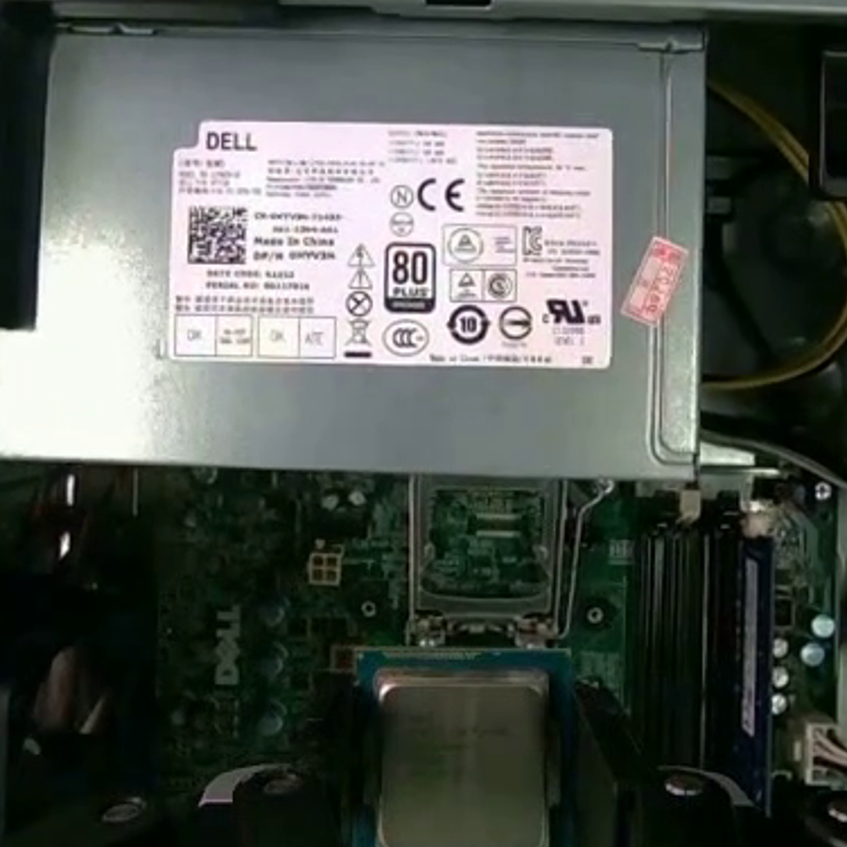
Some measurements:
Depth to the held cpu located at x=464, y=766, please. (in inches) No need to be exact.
approximately 6 in
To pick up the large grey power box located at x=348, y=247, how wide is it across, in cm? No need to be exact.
approximately 8 cm
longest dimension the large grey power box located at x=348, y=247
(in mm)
approximately 116 mm
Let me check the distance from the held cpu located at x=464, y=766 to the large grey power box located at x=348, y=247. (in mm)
approximately 92 mm
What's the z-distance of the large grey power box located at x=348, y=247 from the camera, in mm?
approximately 157 mm
